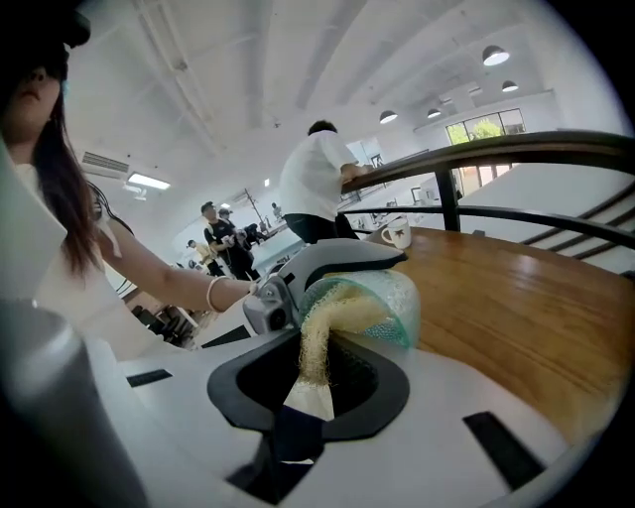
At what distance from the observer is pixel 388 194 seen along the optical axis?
410.7cm

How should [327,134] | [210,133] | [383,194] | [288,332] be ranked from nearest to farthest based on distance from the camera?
1. [288,332]
2. [327,134]
3. [210,133]
4. [383,194]

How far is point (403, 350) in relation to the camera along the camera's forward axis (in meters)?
0.07

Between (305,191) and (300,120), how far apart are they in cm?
367.6

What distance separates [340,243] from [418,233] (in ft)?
1.92

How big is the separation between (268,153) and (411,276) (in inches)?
161.67

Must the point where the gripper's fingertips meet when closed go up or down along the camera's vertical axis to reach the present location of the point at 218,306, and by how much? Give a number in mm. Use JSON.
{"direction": "down", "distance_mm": 30}

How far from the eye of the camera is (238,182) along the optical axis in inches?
131.32

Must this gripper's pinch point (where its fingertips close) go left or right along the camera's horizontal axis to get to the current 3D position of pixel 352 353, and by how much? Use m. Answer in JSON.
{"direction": "right", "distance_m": 0.026}

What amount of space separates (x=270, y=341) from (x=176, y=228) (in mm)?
5030

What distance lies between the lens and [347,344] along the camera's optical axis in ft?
0.25

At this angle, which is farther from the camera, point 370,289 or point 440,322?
point 440,322

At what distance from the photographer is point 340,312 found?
9.8 cm

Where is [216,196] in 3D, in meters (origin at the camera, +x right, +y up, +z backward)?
(-2.538, 1.512, -3.314)

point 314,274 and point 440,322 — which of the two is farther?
point 440,322

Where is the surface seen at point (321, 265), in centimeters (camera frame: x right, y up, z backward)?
(0.5, -0.8, -12.1)

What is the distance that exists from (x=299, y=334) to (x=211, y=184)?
4385 millimetres

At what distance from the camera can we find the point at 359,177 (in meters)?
0.83

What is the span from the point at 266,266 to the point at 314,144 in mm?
1051

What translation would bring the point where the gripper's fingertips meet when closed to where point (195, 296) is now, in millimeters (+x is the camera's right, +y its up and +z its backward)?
(-213, -22, -122)

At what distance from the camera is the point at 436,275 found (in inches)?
13.26

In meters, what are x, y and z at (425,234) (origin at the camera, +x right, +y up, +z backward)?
(0.427, 0.082, -0.505)

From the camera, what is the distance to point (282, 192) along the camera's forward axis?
0.91 metres

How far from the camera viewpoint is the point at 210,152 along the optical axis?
2.69 metres

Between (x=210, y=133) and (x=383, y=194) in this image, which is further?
(x=383, y=194)

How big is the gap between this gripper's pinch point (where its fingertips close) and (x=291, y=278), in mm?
43

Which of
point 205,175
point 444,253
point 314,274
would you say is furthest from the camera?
point 205,175
